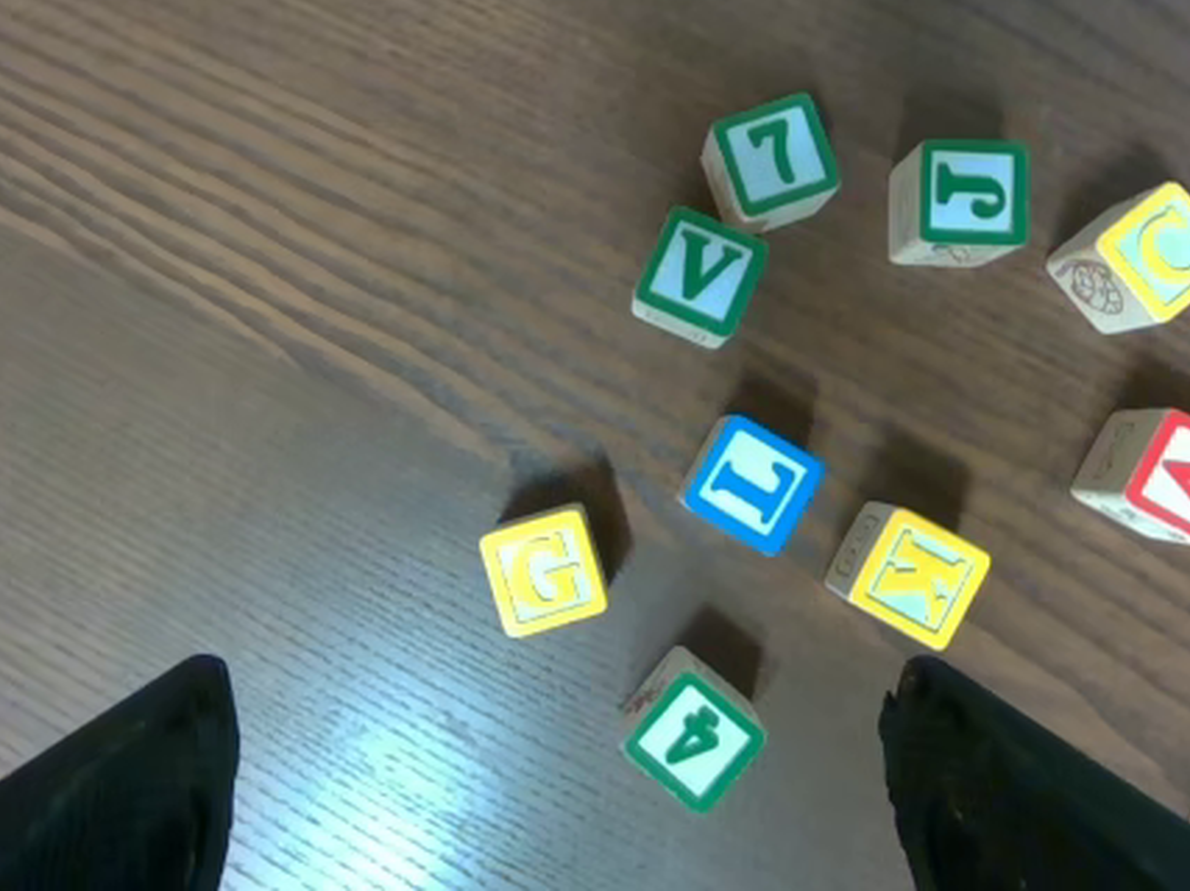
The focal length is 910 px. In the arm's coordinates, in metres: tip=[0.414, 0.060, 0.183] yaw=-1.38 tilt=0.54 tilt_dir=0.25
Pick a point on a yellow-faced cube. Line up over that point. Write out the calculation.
Yellow-faced cube: at (542, 569)
Going straight down, the gripper lands at: (569, 559)
Offset right in the image: about -0.008 m
Offset up in the image: about -0.004 m
Image right, in the arm's axes = (cos(yaw), sin(yaw)) = (cos(-1.38), sin(-1.38)) = (0.190, -0.982)
Image up, in the arm's axes = (-sin(yaw), cos(yaw)) = (0.982, 0.190)
Move = offset right * image right + offset up * image up = -0.008 * (0.190, -0.982) + (-0.004) * (0.982, 0.190) = (-0.005, 0.007) m
Target = tip + move = (0.414, 0.060) + (-0.005, 0.007) = (0.409, 0.067) m
Length of the move = sqrt((-0.005)^2 + 0.007^2) = 0.009 m
Lined up already (within 0.02 m)? 0.009 < 0.02, so yes
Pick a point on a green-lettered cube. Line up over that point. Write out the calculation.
Green-lettered cube: at (703, 268)
Going straight down, the gripper lands at: (569, 559)
Offset right in the image: about 0.037 m
Offset up in the image: about 0.082 m
Image right, in the arm's axes = (cos(yaw), sin(yaw)) = (cos(-1.38), sin(-1.38)) = (0.190, -0.982)
Image up, in the arm's axes = (-sin(yaw), cos(yaw)) = (0.982, 0.190)
Move = offset right * image right + offset up * image up = 0.037 * (0.190, -0.982) + 0.082 * (0.982, 0.190) = (0.088, -0.021) m
Target = tip + move = (0.414, 0.060) + (0.088, -0.021) = (0.502, 0.039) m
Length of the move = sqrt(0.088^2 + (-0.021)^2) = 0.090 m
Lined up already (within 0.02 m)? 0.090 >= 0.02, so no
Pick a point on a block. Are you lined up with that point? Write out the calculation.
Block: at (1169, 474)
Going straight down, the gripper lands at: (569, 559)
Offset right in the image: about 0.165 m
Offset up in the image: about 0.025 m
Image right, in the arm's axes = (cos(yaw), sin(yaw)) = (cos(-1.38), sin(-1.38)) = (0.190, -0.982)
Image up, in the arm's axes = (-sin(yaw), cos(yaw)) = (0.982, 0.190)
Move = offset right * image right + offset up * image up = 0.165 * (0.190, -0.982) + 0.025 * (0.982, 0.190) = (0.056, -0.157) m
Target = tip + move = (0.414, 0.060) + (0.056, -0.157) = (0.470, -0.097) m
Length of the move = sqrt(0.056^2 + (-0.157)^2) = 0.167 m
Lined up (within 0.02 m)? 0.167 >= 0.02, so no
